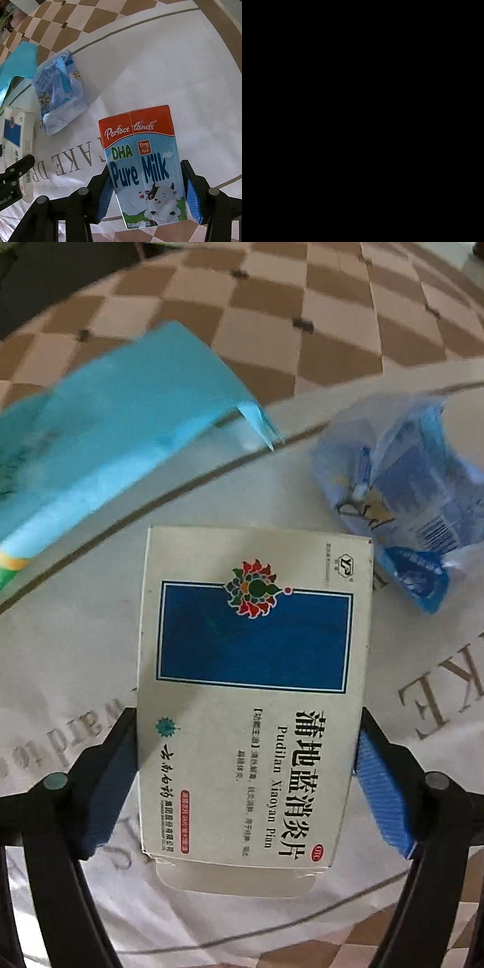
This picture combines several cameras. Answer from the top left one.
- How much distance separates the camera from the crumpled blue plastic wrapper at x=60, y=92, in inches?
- The camera is 6.8 in from the crumpled blue plastic wrapper at x=60, y=92.
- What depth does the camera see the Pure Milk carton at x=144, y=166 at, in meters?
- The camera is 0.093 m from the Pure Milk carton at x=144, y=166.
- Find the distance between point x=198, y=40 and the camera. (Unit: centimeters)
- Around 14.5 cm.
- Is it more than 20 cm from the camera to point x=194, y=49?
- nope
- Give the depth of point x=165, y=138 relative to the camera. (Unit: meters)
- The depth is 0.092 m.
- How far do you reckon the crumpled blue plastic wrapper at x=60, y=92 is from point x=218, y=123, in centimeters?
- My estimate is 18.8 cm.
